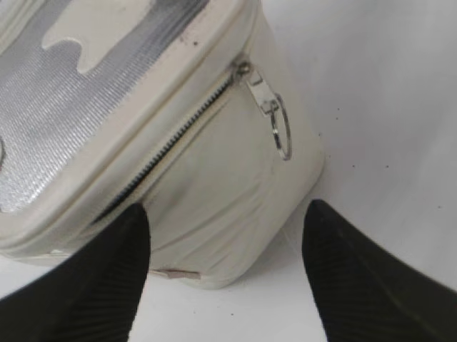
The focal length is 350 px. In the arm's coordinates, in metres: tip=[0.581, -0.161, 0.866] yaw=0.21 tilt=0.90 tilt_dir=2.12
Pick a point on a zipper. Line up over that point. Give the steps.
Zipper: pixel (171, 143)
Going straight down, the gripper lands at: (287, 262)
Error right in the picture ≈ -0.011 m
Error up in the picture ≈ 0.026 m
Picture right, in the arm's axes = (cos(yaw), sin(yaw)) = (cos(0.21), sin(0.21)) = (0.978, 0.208)
Picture up, in the arm's axes = (-sin(yaw), cos(yaw)) = (-0.208, 0.978)
Move = error right × picture right + error up × picture up = -0.011 × (0.978, 0.208) + 0.026 × (-0.208, 0.978) = (-0.016, 0.023) m
New position = tip + move = (0.581, -0.161) + (-0.016, 0.023) = (0.565, -0.138) m
Length of the move = √((-0.016)² + 0.023²) = 0.028 m
Lined up to begin with (within 0.02 m)? 0.028 ≥ 0.02, so no
